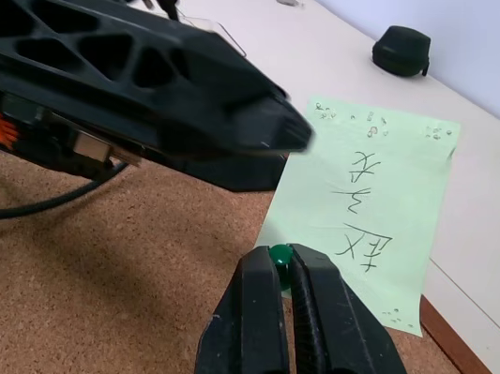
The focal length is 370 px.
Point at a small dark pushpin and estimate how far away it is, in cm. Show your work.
Position in the image: (400, 52)
Endpoints: (374, 45), (428, 56)
Span in the image = √((428 − 374)² + (56 − 45)²) = 55 px
Actual span ≈ 9.4 cm
Depth = focal length × actual span / span in the image = 370 × 9.4 / 55 = 63.2 cm
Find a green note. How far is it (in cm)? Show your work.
Position in the image: (357, 200)
Endpoints: (274, 197), (434, 228)
Span in the image = √((434 − 274)² + (228 − 197)²) = 163 px
Actual span ≈ 5.7 cm
Depth = focal length × actual span / span in the image = 370 × 5.7 / 163 = 12.9 cm
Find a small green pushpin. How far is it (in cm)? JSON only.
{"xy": [280, 252], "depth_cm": 9.5}
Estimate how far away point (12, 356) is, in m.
0.154
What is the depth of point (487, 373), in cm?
20.6
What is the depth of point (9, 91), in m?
0.093
